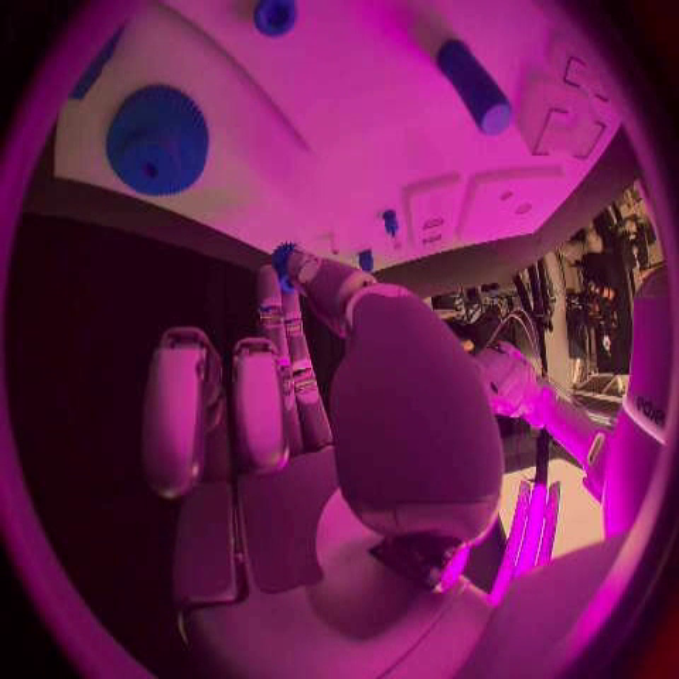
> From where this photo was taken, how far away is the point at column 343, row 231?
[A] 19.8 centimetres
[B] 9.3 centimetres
A
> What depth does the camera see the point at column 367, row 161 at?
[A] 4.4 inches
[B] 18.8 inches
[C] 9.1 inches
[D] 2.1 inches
A
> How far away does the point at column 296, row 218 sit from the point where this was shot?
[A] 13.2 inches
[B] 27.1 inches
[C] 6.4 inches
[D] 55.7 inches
C
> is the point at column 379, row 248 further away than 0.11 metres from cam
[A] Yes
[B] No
A
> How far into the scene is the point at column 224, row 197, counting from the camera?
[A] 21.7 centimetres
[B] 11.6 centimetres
B
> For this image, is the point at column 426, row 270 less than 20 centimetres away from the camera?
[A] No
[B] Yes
A
